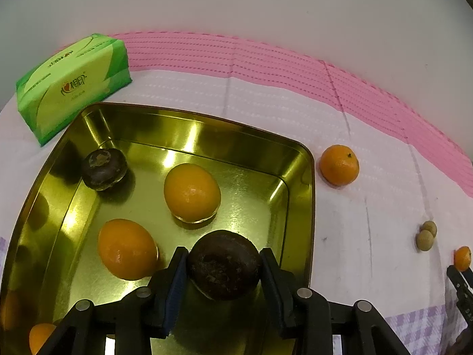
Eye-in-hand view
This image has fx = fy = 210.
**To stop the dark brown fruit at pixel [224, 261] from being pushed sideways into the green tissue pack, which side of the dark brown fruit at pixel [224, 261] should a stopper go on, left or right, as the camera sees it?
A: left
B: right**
A

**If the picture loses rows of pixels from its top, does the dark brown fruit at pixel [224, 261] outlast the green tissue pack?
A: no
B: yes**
B

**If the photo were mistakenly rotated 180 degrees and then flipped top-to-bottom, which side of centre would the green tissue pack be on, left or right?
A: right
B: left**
A

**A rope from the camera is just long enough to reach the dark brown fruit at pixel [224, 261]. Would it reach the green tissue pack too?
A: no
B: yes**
A

